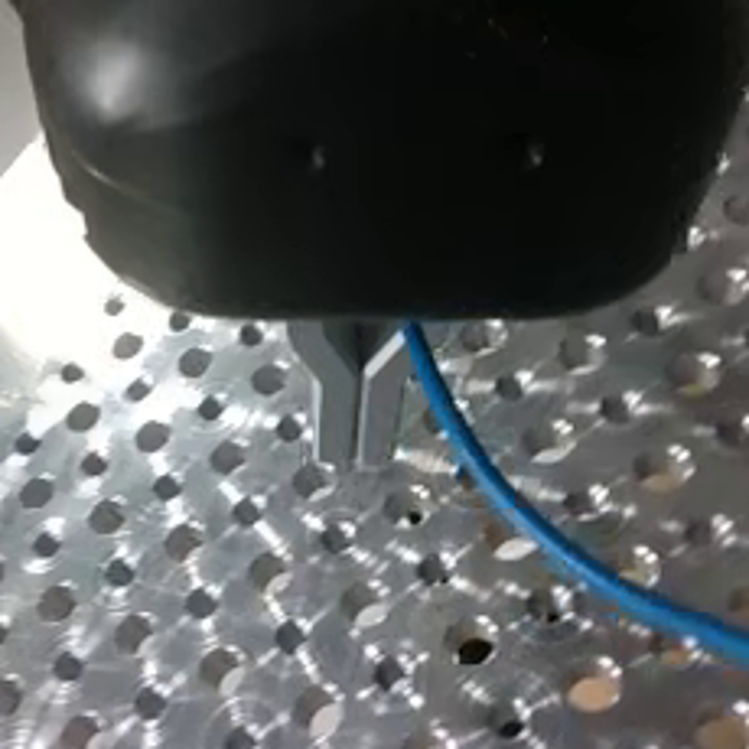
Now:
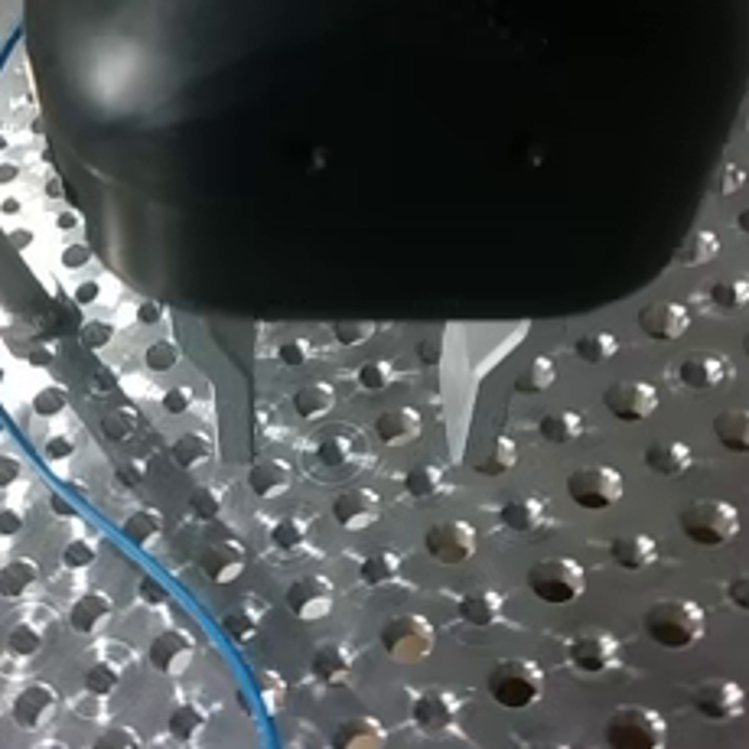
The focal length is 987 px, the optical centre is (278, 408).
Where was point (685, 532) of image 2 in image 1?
out of view
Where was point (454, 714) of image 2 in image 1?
out of view
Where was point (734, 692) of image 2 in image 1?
out of view
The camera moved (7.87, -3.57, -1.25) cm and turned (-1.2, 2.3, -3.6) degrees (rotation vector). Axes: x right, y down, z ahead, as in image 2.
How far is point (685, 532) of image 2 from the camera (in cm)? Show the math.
Match in image 1: out of view, so can't triangulate
Depth by eye ≈ 17.6 cm
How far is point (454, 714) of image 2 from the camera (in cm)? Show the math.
Match in image 1: out of view, so can't triangulate
Depth by eye ≈ 16.9 cm
